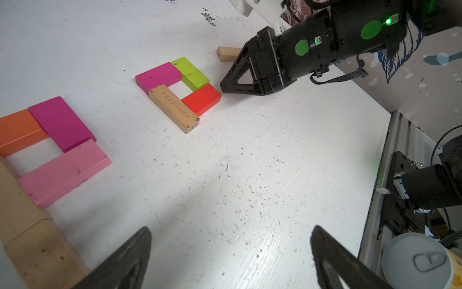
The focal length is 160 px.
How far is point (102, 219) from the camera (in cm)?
15.5
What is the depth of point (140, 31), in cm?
29.1
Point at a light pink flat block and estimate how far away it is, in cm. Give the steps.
Position in the image: (65, 172)
Edges: (55, 158), (75, 187)
Span in the image = √((75 - 55)² + (187 - 158)²) = 35 px
True span ≈ 3.1 cm
Distance = focal length · true span / span in the image = 160 · 3.1 / 35 = 14.2 cm
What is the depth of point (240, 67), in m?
0.233
